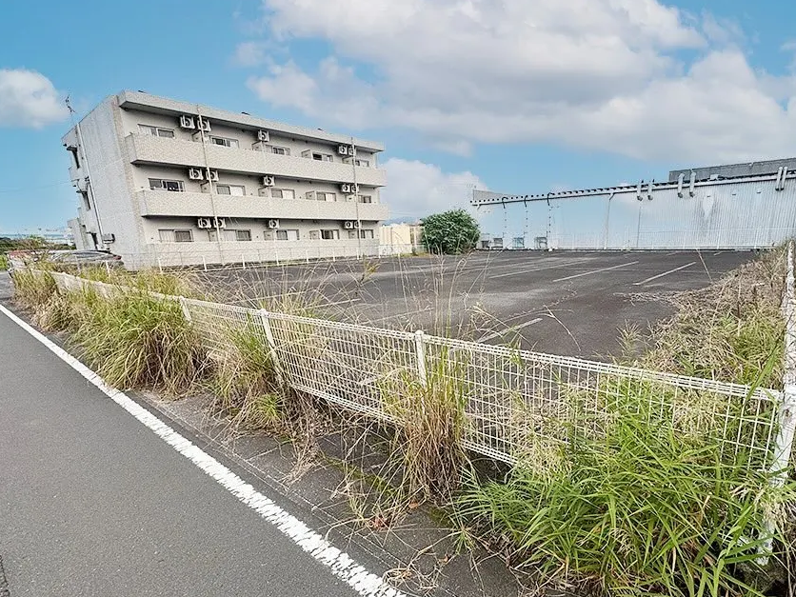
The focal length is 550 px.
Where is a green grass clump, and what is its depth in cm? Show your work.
Pixel: (635, 521)
Endpoints: (467, 474), (758, 554)
Apparent size = sqrt((758 - 467)^2 + (554 - 474)^2) = 302 px
Physical size: about 160.0 cm
Depth = focal length * physical size / apparent size = 550 * 160.0 / 302 = 291.4 cm
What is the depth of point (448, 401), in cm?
400.8
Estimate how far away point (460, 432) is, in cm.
403.3
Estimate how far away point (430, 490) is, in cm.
403.0
